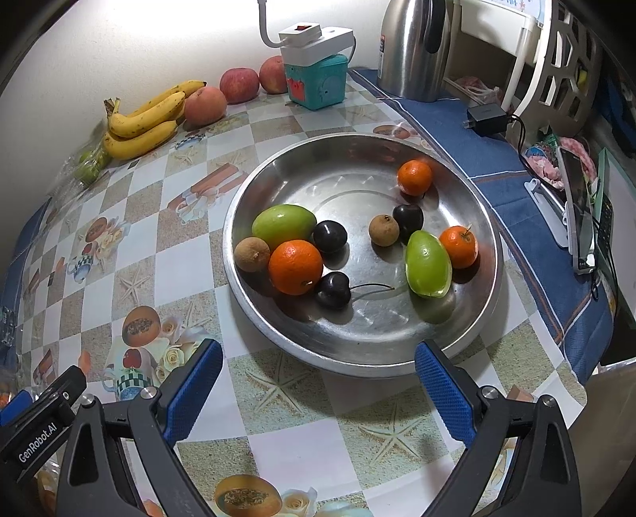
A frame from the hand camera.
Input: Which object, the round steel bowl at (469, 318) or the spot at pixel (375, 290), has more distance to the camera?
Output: the spot at pixel (375, 290)
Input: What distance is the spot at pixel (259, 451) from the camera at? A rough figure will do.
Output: 14 cm
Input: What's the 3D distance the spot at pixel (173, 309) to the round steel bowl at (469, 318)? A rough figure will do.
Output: 24 cm
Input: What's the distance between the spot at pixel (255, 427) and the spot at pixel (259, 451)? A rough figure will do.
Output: 2 cm
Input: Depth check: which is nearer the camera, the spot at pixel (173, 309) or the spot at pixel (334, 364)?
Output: the spot at pixel (334, 364)
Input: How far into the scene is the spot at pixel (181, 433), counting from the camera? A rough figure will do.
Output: 6 cm
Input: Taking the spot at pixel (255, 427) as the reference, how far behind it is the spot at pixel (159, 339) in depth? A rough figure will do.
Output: 3 cm
